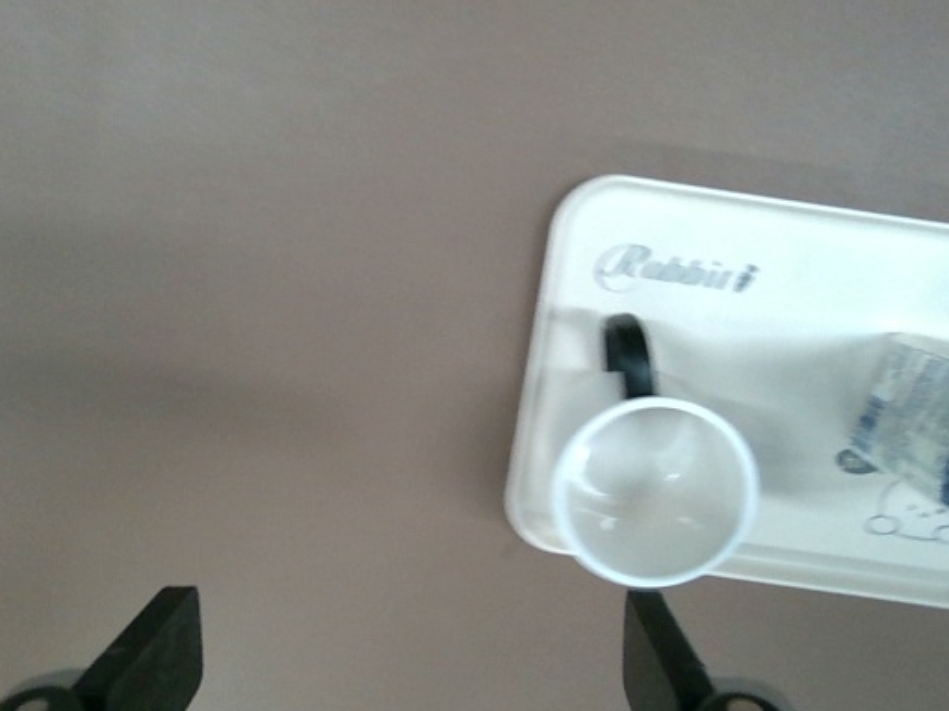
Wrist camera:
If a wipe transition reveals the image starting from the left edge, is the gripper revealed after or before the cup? before
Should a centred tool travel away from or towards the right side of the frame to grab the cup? towards
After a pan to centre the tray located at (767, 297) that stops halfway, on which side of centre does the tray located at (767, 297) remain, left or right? right
